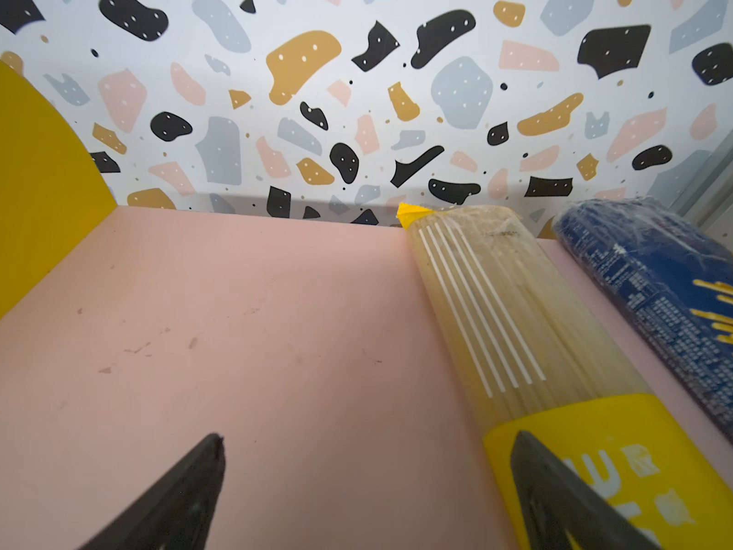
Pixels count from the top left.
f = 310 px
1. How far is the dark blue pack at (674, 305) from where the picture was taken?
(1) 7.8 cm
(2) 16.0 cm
(2) 16.0 cm
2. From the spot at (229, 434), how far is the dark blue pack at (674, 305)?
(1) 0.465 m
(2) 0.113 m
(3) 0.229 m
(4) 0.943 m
(3) 0.229 m
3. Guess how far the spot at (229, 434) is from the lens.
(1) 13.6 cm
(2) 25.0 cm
(1) 13.6 cm
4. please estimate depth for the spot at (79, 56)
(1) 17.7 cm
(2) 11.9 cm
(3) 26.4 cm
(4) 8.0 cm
(3) 26.4 cm
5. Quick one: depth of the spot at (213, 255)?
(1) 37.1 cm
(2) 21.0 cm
(2) 21.0 cm
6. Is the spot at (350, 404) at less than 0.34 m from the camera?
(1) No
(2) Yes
(2) Yes
